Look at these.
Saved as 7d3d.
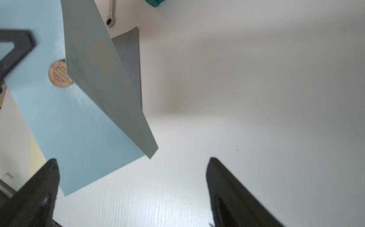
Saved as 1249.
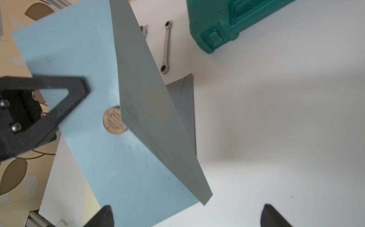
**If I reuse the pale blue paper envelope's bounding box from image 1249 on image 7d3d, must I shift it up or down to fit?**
Up

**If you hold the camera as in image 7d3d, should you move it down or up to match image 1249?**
Up

